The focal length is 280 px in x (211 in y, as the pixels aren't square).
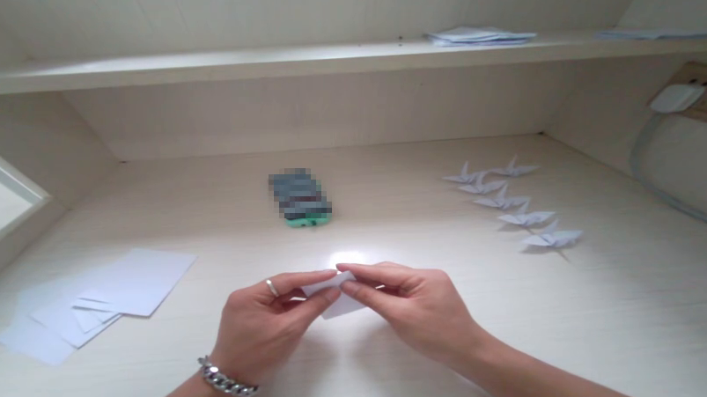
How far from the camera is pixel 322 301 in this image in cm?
21.9

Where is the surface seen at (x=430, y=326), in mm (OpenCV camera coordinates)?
(56, 123, 192)

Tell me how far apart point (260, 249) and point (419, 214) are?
0.803ft

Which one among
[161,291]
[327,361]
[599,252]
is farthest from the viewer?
[599,252]

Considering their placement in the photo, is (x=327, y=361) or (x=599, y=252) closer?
(x=327, y=361)

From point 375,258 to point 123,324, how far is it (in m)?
0.300

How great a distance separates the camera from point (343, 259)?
13.93 inches

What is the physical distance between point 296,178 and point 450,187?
0.266 meters

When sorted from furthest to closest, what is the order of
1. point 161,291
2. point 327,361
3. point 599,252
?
point 599,252 > point 161,291 > point 327,361

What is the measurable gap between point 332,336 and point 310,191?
30.4 cm

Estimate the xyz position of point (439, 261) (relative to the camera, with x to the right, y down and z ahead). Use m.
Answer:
(0.109, 0.108, 0.356)

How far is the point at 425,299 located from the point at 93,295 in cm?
36.6

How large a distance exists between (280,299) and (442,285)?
143mm

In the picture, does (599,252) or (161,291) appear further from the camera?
(599,252)

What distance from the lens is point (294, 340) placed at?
7.49 inches

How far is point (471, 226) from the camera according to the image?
41.4 cm

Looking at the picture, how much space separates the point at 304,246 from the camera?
1.207 ft

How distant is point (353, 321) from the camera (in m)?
0.267

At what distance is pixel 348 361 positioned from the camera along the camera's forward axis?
0.234m

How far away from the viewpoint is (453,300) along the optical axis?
0.205 meters

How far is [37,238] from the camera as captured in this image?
36.1 centimetres

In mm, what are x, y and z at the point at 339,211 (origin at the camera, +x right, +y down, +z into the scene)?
(-24, 29, 439)
